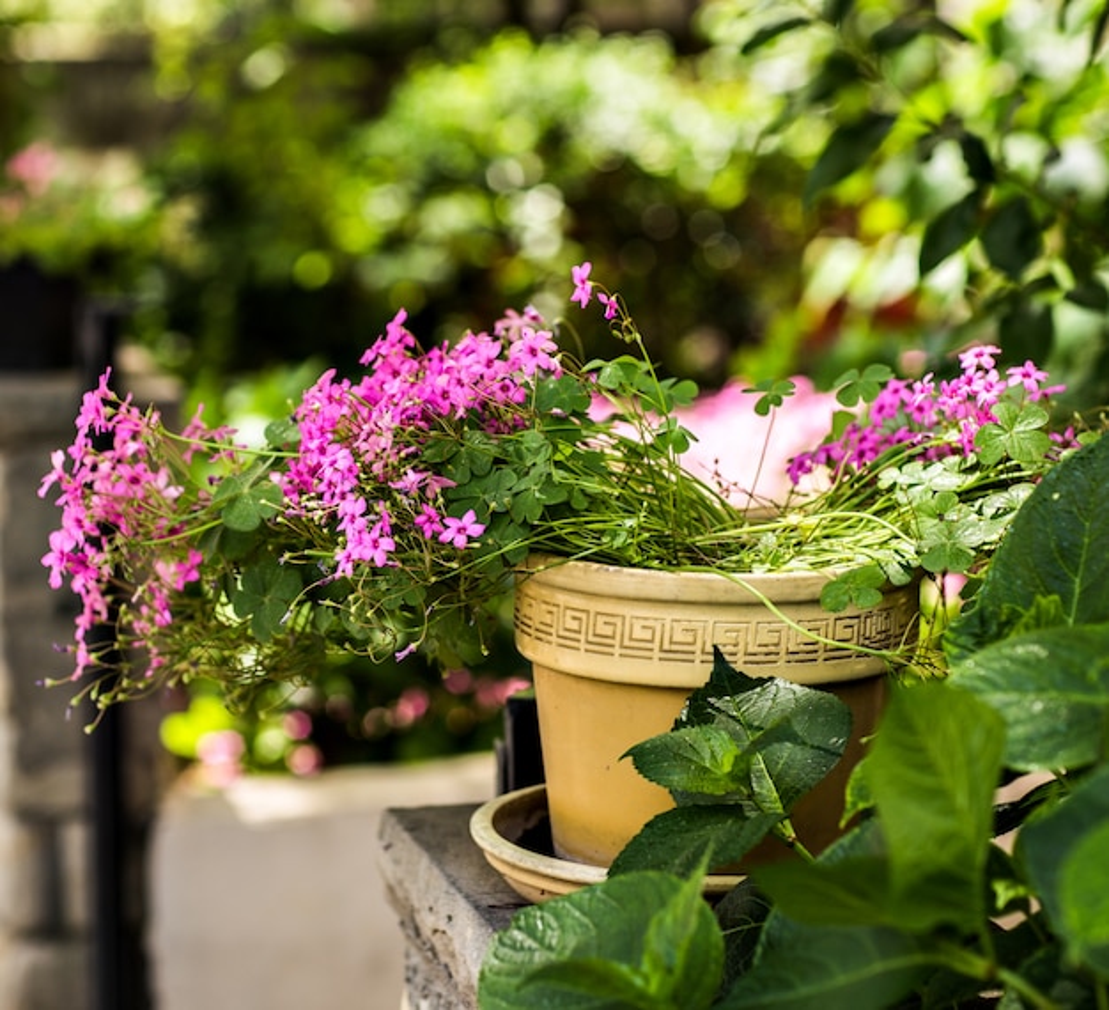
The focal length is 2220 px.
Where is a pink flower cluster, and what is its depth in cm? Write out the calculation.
Location: (117, 514)
Endpoints: (107, 372), (153, 670)
Size in the image = √((153 − 107)² + (670 − 372)²) = 302 px
Physical size ≈ 19.2 cm
Distance = focal length × physical size / size in the image = 2220 × 19.2 / 302 = 141.1 cm
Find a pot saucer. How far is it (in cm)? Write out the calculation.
Location: (534, 849)
Endpoints: (470, 824), (718, 895)
Size in the image = √((718 − 470)² + (895 − 824)²) = 258 px
Physical size ≈ 16.0 cm
Distance = focal length × physical size / size in the image = 2220 × 16.0 / 258 = 137.7 cm
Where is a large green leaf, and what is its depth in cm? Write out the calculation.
Location: (936, 801)
Endpoints: (936, 683), (938, 924)
Size in the image = √((938 − 936)² + (924 − 683)²) = 241 px
Physical size ≈ 11.2 cm
Distance = focal length × physical size / size in the image = 2220 × 11.2 / 241 = 103.2 cm
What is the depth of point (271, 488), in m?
1.361
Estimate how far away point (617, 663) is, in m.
1.316
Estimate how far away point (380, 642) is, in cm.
134.2
